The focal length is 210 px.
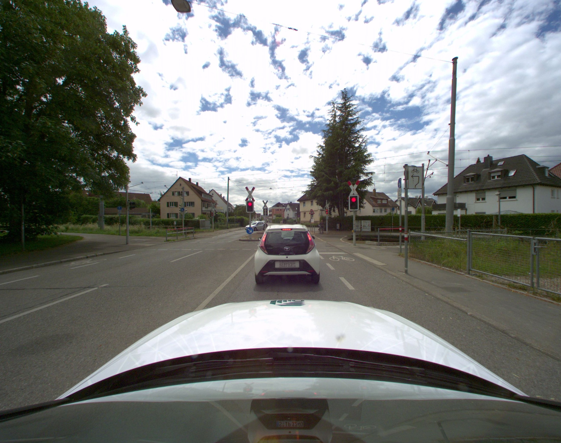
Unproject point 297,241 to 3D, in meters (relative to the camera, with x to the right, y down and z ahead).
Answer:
(0.31, 0.51, 5.09)

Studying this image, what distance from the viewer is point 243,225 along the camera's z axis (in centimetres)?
5587

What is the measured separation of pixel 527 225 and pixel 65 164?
1407 inches

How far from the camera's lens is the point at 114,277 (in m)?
5.91

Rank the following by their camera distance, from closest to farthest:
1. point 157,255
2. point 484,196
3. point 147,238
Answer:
1. point 157,255
2. point 147,238
3. point 484,196

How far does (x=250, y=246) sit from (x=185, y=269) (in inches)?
256

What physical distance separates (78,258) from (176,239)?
8578 mm

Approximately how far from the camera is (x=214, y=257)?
9.22 meters

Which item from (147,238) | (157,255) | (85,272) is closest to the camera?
(85,272)

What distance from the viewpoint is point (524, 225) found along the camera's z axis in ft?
67.1

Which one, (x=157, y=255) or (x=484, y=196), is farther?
(x=484, y=196)

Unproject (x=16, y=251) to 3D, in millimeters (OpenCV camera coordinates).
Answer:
(-12787, 1461, 10009)

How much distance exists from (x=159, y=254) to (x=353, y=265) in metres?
9.03

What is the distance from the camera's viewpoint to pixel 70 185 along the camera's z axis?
9795 millimetres

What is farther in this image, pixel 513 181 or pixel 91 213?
pixel 91 213

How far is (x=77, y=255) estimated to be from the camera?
9.73 metres

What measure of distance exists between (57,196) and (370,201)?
194ft

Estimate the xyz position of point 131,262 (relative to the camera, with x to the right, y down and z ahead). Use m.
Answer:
(-6.19, 1.67, 8.47)

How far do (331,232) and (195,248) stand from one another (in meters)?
17.8

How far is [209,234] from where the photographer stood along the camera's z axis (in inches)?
1021

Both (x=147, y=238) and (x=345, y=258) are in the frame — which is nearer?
(x=345, y=258)

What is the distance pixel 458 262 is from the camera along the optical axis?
6562 millimetres

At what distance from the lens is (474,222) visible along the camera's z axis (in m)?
21.9
